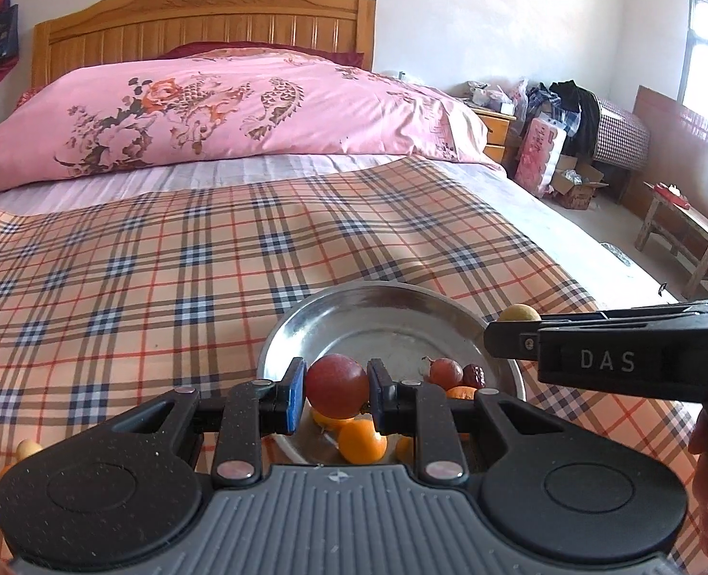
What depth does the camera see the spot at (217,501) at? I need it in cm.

5.0 cm

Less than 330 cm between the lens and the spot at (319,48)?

yes

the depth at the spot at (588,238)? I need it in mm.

664 mm

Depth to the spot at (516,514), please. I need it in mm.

46 mm

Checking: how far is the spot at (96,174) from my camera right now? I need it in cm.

62.1 cm

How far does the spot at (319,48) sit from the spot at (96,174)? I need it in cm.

148.6 cm

